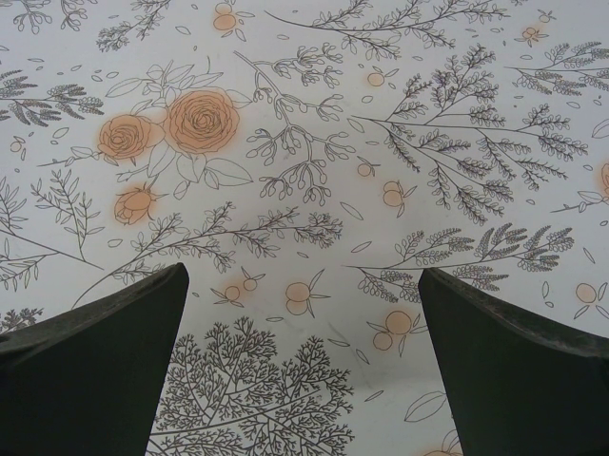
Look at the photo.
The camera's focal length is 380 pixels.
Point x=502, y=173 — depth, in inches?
7 inches.

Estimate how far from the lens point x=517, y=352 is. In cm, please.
8 centimeters.

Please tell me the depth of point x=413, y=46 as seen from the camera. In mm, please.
212 millimeters.

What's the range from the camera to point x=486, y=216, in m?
0.18 meters.

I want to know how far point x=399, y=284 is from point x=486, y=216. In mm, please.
57 millimeters.

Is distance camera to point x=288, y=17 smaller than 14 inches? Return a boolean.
True

